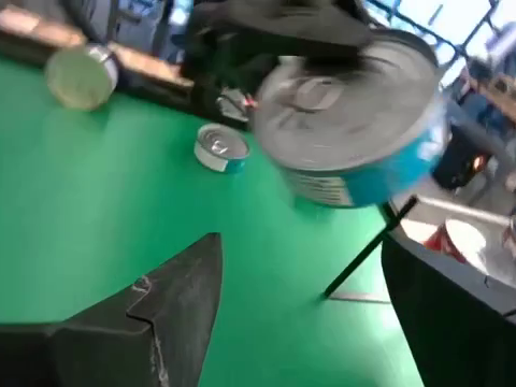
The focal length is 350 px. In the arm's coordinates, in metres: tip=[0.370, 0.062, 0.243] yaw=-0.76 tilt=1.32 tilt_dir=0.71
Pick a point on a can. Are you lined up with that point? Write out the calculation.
Can: at (349, 118)
Spot straight below the gripper: below the picture
Gap right in the picture ≈ 0.011 m
Gap up in the picture ≈ 0.058 m
Picture right, in the arm's axes = (cos(yaw), sin(yaw)) = (cos(-0.76), sin(-0.76)) = (0.725, -0.689)
Picture up, in the arm's axes = (-sin(yaw), cos(yaw)) = (0.689, 0.725)
Move = gap right × picture right + gap up × picture up = 0.011 × (0.725, -0.689) + 0.058 × (0.689, 0.725) = (0.048, 0.034) m
Goal = tip + move = (0.370, 0.062) + (0.048, 0.034) = (0.418, 0.096) m
Distance to move = √(0.048² + 0.034²) = 0.059 m
Lined up (within 0.02 m)? 0.059 ≥ 0.02, so no
